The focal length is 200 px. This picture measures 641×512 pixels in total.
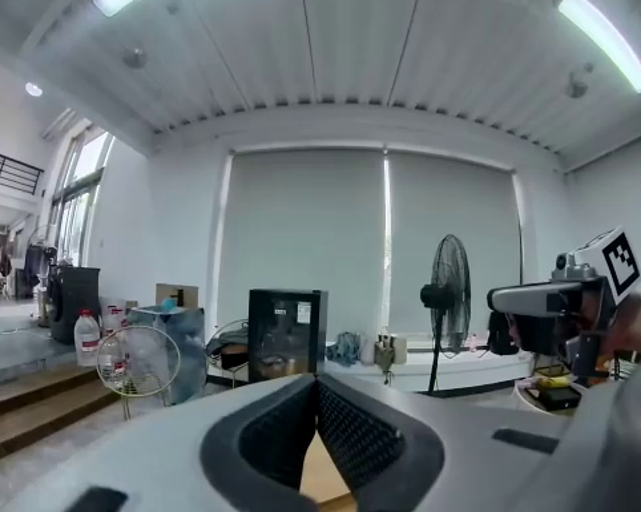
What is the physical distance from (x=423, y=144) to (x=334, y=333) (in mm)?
2245

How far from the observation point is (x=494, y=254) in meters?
1.913

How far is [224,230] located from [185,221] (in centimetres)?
43.9

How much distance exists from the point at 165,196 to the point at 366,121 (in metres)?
2.398

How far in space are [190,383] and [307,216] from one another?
78.60 inches

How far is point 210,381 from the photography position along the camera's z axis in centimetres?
166.7

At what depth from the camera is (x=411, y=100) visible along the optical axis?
174.3cm

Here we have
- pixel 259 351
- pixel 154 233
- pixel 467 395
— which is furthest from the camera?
pixel 154 233

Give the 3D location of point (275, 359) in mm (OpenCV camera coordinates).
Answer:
(-235, 548, 960)

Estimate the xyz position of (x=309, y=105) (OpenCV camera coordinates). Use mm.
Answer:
(-111, -1640, 1935)

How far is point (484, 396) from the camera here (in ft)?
4.672

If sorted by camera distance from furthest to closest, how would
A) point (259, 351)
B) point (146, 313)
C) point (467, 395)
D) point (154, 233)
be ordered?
point (154, 233) > point (467, 395) > point (146, 313) > point (259, 351)

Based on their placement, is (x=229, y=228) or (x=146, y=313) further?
(x=229, y=228)

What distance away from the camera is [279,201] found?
2.124 meters

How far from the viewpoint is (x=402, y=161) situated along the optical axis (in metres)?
2.115

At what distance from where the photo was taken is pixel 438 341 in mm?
1200

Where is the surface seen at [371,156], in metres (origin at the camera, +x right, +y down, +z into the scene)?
(0.576, -1.131, 2.141)

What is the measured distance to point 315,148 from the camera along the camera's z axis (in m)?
2.171

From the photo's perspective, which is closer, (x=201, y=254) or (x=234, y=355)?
(x=234, y=355)

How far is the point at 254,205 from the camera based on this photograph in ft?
6.991

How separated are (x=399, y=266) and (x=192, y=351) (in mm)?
2166

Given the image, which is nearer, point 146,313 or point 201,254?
point 146,313

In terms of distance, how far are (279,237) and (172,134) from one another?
202.7cm
